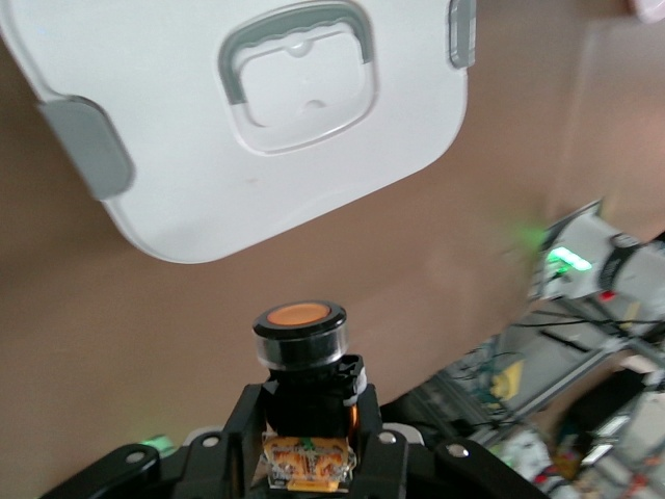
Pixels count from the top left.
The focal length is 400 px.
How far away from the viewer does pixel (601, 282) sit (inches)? ~32 in.
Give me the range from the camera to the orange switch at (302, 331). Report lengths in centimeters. ~14 cm.
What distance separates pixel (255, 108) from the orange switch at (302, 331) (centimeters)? ~21 cm.
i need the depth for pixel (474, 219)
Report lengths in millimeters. ~727 mm.
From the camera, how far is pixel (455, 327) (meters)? ~0.88 m.
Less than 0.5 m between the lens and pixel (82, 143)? Yes.
